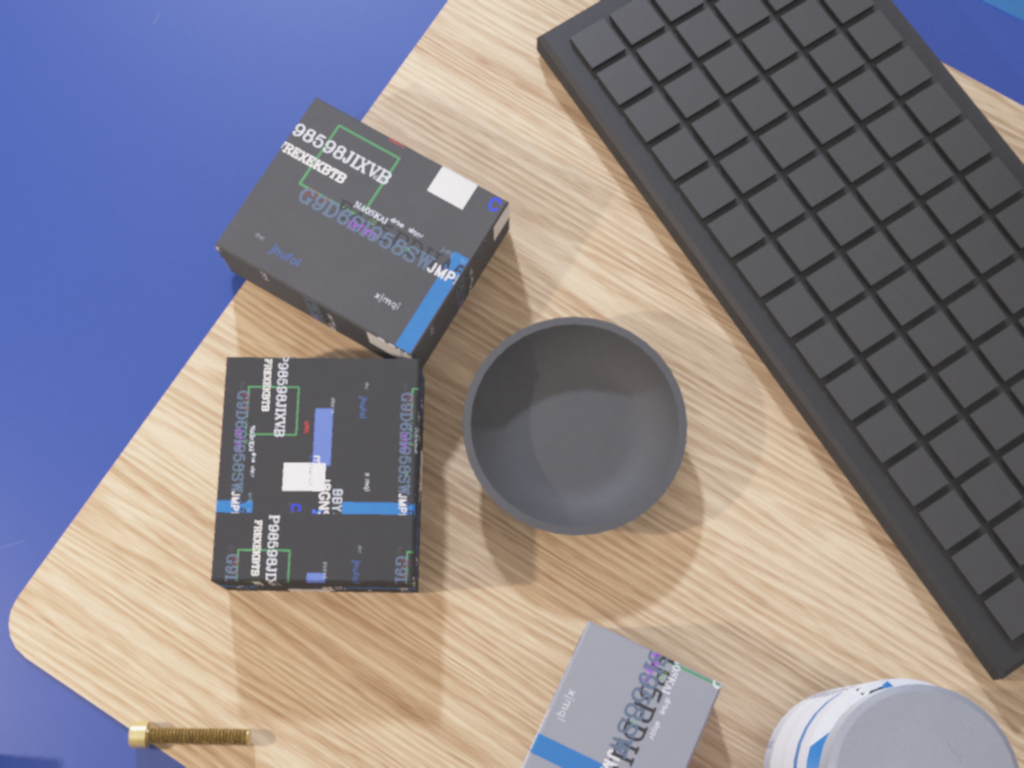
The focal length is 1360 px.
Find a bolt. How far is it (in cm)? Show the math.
Pixel: (184, 735)
Endpoints: (128, 735), (250, 735)
Span in the image = 250 - 128 = 122 px
Real span ≈ 4.3 cm
Depth = focal length · real span / span in the image = 1360 · 4.3 / 122 = 47.9 cm
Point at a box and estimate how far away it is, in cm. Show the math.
Pixel: (320, 475)
Endpoints: (314, 591), (321, 358)
Span in the image = √((321 - 314)² + (591 - 358)²) = 233 px
Real span ≈ 8.3 cm
Depth = focal length · real span / span in the image = 1360 · 8.3 / 233 = 48.4 cm
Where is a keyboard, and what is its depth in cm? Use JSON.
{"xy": [844, 253], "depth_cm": 52.0}
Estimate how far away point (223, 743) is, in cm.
48.1
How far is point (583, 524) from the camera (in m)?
0.491
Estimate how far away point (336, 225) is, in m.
0.507
